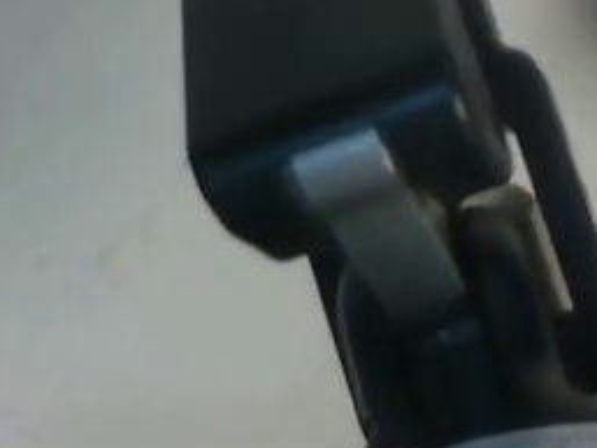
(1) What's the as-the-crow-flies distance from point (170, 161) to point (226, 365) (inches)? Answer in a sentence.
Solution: That's roughly 3.7 inches.
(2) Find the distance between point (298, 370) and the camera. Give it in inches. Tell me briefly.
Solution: 18.2 inches.
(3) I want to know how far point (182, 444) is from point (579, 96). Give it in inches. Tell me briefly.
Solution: Just about 6.8 inches.
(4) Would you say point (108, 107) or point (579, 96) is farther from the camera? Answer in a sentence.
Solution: That's point (579, 96).
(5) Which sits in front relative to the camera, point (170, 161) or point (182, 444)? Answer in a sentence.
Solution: Point (170, 161) is in front.
